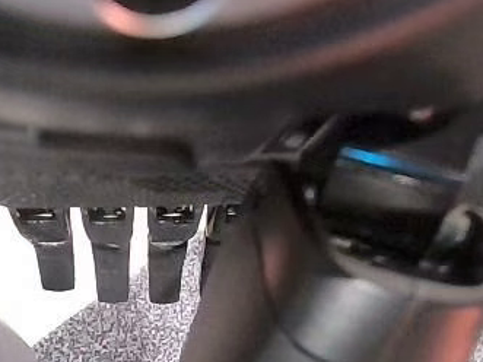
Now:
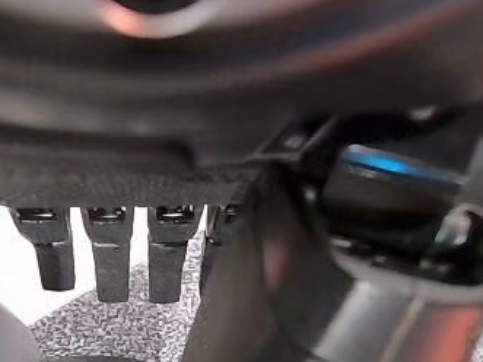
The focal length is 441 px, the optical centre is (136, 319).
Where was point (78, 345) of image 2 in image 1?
[77, 361]
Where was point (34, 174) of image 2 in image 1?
on the gripper
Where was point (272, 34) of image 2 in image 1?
on the gripper
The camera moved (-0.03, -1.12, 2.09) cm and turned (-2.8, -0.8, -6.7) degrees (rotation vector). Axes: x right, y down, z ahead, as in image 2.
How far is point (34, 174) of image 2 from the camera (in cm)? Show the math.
Match in image 1: it moves with the camera, so can't triangulate
Estimated depth ≈ 7.0 cm
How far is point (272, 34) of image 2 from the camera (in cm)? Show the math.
Match in image 1: it moves with the camera, so can't triangulate
Estimated depth ≈ 4.4 cm
